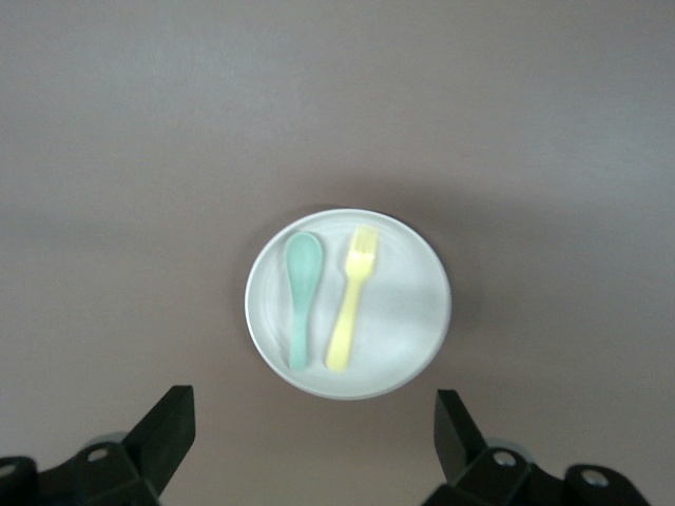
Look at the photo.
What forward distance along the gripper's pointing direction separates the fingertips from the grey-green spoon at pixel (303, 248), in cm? 24.0 cm.
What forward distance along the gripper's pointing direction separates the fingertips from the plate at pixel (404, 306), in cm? 25.9 cm.
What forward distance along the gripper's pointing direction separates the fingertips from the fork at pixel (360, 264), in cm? 24.4 cm.
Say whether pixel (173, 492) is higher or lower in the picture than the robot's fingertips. Lower.
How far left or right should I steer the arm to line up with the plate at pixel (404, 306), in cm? Right: 7.6 cm.
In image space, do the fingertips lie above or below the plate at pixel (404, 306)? Below.
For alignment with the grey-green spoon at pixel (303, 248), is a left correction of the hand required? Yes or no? Yes.
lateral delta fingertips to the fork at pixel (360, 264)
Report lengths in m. Right: 0.029 m.
